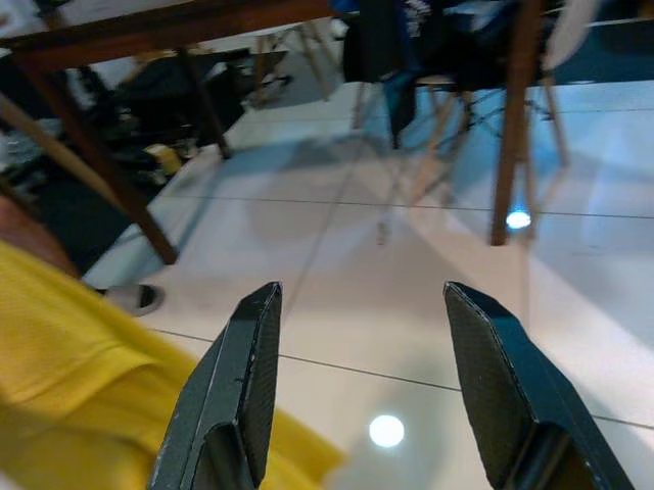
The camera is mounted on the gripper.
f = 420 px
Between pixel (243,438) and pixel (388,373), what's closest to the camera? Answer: pixel (243,438)
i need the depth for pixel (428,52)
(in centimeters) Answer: 66.9 cm
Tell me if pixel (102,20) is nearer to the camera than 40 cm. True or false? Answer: false
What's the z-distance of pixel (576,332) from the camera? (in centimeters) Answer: 85.0 cm
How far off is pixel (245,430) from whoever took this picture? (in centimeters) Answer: 7.0 cm
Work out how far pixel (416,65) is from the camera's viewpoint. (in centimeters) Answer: 67.2 cm
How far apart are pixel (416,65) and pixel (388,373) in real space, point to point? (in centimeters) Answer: 59.9 cm
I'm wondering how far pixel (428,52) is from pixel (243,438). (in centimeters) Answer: 71.1 cm
